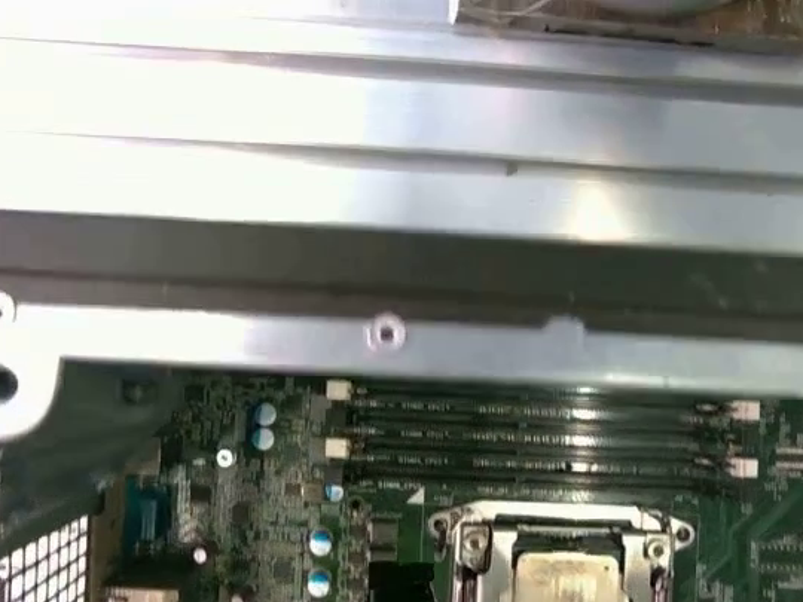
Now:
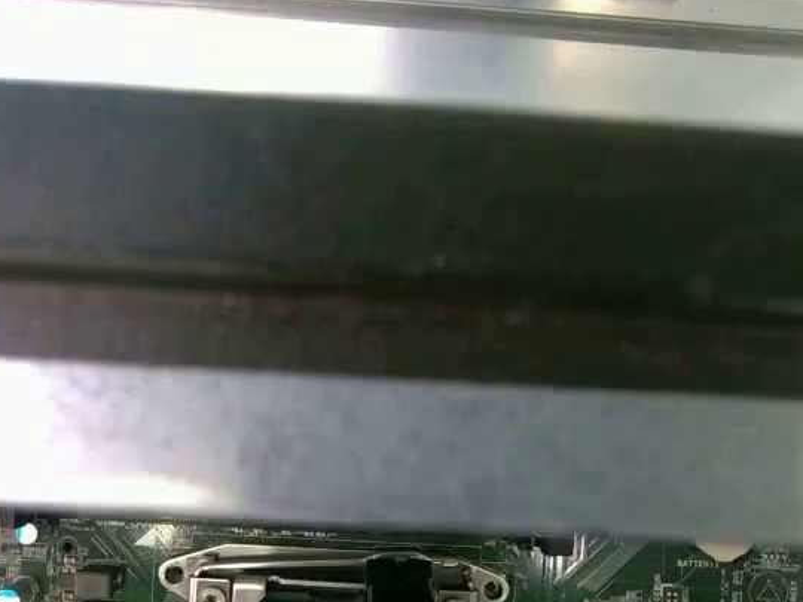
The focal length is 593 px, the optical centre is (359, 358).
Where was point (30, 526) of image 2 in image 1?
[335, 486]
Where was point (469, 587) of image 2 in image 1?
[666, 532]
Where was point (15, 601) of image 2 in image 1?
[327, 543]
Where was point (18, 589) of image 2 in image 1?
[323, 536]
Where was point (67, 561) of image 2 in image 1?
[355, 515]
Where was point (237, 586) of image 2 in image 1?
[495, 532]
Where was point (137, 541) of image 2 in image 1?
[408, 500]
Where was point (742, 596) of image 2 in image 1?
out of view
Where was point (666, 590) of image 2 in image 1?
out of view
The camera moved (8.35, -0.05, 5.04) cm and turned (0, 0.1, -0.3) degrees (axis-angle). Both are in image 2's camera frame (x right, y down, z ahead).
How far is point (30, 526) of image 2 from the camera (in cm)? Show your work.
In image 1: (335, 486)
Lens distortion: small
Without the rotation = (335, 486) rotated by (0, -0.1, 0.3) degrees = (333, 486)
Shift in x = 333 - 30 = 303 px
Pixels from centre = 333 - 359 = -26 px
Depth = (focal length * move right - pixels from centre * move ahead) / shift = (593 * 8.35 - (-26) * 5.04) / 303 = (4951.55 - (-131.04)) / 303 = 5082.59 / 303 = 16.8 cm
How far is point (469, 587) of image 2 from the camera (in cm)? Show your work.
In image 1: (666, 532)
Lens distortion: small
Without the rotation = (666, 532) rotated by (0, -0.1, 0.3) degrees = (664, 533)
Shift in x = 664 - 469 = 195 px
Pixels from centre = 664 - 359 = 305 px
Depth = (focal length * move right - pixels from centre * move ahead) / shift = (593 * 8.35 - 305 * 5.04) / 195 = (4951.55 - 1537.2) / 195 = 3414.35 / 195 = 17.5 cm
